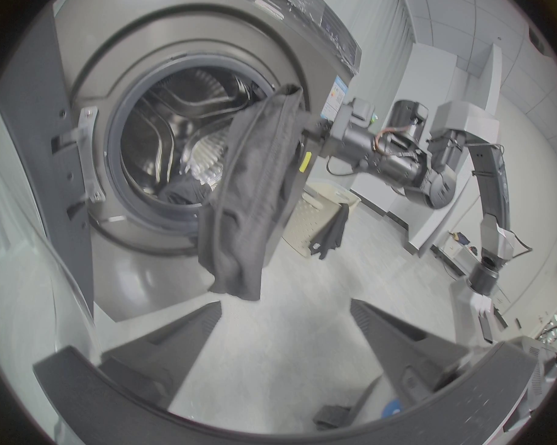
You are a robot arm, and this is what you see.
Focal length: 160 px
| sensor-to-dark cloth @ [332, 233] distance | 26 inches. |
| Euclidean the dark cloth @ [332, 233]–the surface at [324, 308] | 13 inches. |
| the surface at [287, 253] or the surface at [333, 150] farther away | The surface at [287, 253]. |
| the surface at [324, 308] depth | 23 inches. |
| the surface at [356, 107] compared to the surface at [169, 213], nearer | The surface at [356, 107]. |
